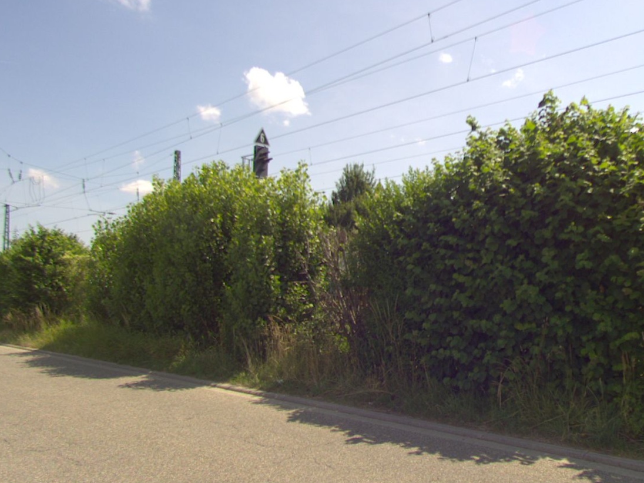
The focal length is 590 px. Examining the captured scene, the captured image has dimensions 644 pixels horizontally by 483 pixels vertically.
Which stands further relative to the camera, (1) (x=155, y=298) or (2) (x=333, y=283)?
(1) (x=155, y=298)

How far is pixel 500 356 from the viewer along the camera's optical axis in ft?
21.7

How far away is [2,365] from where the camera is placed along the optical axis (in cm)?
1233

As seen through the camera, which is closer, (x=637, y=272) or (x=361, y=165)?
(x=637, y=272)

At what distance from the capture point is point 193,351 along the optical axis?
35.8 feet

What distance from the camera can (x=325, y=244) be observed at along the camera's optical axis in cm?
1001

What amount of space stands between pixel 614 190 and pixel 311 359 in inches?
178

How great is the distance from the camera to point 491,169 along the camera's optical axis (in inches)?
285

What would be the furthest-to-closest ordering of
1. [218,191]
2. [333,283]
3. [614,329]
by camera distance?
[218,191] → [333,283] → [614,329]

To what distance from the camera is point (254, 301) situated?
9524 mm

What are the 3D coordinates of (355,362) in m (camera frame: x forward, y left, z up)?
(8.82, -0.51, -1.79)

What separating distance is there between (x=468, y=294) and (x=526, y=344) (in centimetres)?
116

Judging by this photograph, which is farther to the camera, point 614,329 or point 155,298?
point 155,298

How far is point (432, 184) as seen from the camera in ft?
24.3

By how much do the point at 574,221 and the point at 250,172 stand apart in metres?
7.25

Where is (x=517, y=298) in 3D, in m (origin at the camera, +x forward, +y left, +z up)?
(6.37, -2.20, -0.62)

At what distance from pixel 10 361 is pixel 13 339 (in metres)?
3.96

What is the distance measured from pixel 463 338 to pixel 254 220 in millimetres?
4396

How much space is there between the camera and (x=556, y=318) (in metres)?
5.95

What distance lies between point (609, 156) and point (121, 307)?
10541 mm

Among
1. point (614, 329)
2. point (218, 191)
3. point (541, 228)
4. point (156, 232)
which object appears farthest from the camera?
point (156, 232)

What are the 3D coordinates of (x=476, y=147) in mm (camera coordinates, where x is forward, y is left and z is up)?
(7303, -1958, 1164)

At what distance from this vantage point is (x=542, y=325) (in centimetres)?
619
